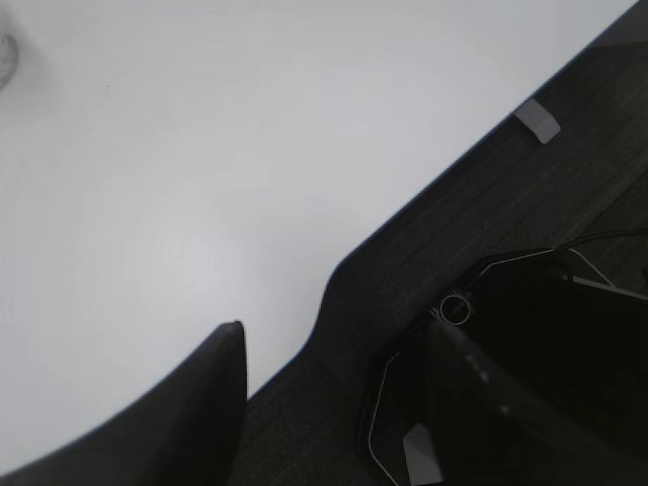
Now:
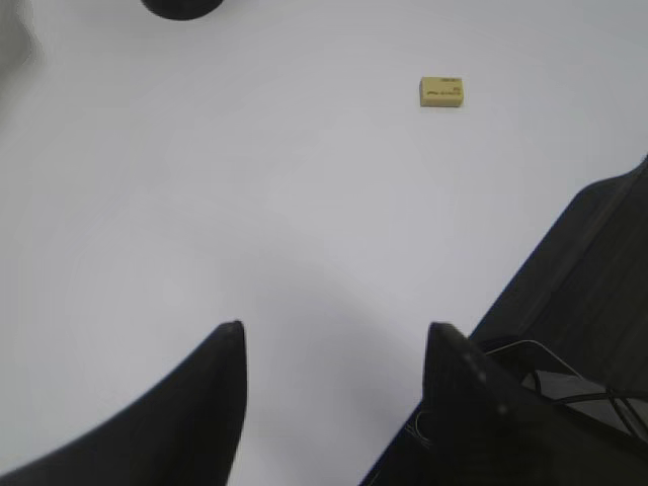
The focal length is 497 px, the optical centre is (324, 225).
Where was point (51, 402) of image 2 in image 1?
[106, 124]
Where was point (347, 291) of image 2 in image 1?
[392, 60]
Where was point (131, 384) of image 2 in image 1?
[179, 117]
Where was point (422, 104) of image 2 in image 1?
out of view
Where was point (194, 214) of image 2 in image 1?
out of view
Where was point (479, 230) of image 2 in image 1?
[534, 17]
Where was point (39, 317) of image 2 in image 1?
[100, 53]
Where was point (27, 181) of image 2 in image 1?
out of view
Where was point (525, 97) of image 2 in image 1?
out of view
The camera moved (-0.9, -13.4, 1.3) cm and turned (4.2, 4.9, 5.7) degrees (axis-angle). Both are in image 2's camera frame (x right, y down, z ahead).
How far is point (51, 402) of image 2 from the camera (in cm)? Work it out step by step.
Same point in image 1: (106, 124)
Lens distortion: small
Without the rotation = (106, 124) rotated by (-4.2, -4.9, -5.7) degrees = (48, 183)
Shift in y = 183 - 402 = -219 px
Pixels from centre = 183 - 225 = -42 px
Depth = (focal length * move down - pixels from centre * move ahead) / shift = (497 * (-13.4) - (-42) * 1.3) / (-219) = (-6659.8 - (-54.6)) / (-219) = -6605.2 / (-219) = 30.2 cm
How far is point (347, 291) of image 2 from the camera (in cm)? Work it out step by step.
Same point in image 1: (392, 60)
Lens distortion: small
Without the rotation = (392, 60) rotated by (-4.2, -4.9, -5.7) degrees = (334, 97)
Shift in y = 97 - 291 = -194 px
Pixels from centre = 97 - 225 = -128 px
Depth = (focal length * move down - pixels from centre * move ahead) / shift = (497 * (-13.4) - (-128) * 1.3) / (-194) = (-6659.8 - (-166.4)) / (-194) = -6493.4 / (-194) = 33.5 cm
